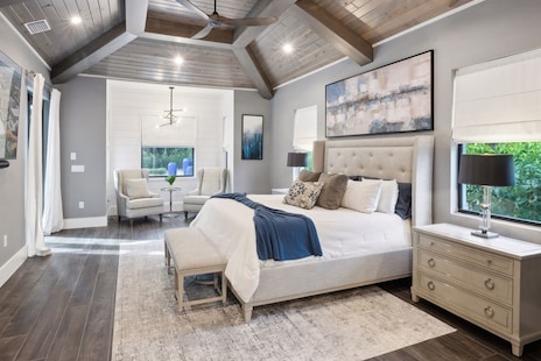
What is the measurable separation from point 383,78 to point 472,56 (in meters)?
1.16

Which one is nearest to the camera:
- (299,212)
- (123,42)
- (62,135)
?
(299,212)

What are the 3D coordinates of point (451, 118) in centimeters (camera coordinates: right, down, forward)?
(190, -67, 339)

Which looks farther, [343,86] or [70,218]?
[70,218]

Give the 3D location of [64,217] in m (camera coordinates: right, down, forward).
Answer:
(-3.76, 0.65, 5.83)

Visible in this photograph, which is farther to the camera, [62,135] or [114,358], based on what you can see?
[62,135]

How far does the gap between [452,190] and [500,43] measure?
1470mm

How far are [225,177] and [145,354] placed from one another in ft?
16.2

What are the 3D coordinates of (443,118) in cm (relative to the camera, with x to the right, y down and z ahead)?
(186, -68, 348)

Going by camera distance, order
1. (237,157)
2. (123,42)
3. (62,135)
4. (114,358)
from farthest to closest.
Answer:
(237,157) > (62,135) > (123,42) > (114,358)

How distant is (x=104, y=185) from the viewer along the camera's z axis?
19.8ft

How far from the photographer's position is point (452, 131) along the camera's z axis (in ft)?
11.1

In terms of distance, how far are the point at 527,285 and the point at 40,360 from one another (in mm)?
3427

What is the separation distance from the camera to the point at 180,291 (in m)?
2.87

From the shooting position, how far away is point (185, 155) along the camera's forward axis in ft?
26.0

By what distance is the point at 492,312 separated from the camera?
8.38 feet

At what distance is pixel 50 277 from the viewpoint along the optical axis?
11.9ft

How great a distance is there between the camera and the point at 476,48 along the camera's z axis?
3.08 metres

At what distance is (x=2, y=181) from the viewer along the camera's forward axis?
3.41 meters

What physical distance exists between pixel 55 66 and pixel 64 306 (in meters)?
4.18

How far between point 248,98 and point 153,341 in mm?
5513

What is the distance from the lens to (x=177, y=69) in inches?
235

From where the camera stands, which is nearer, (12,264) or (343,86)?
(12,264)
